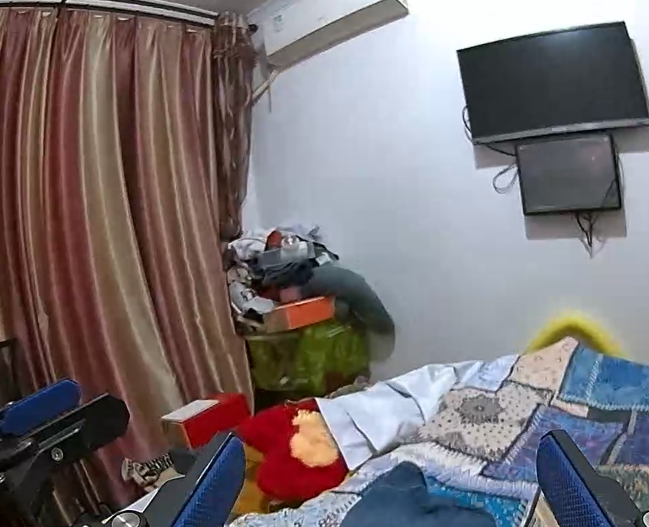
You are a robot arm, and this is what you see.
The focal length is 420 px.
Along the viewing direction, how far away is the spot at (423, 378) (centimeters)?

104.7 cm.

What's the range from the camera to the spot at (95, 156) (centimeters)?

165.7 cm.

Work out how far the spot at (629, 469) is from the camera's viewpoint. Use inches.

17.0 in.

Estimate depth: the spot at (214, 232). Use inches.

82.5 in.

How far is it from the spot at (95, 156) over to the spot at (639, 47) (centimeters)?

232.2 cm.

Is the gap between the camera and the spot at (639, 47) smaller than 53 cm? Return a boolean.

False

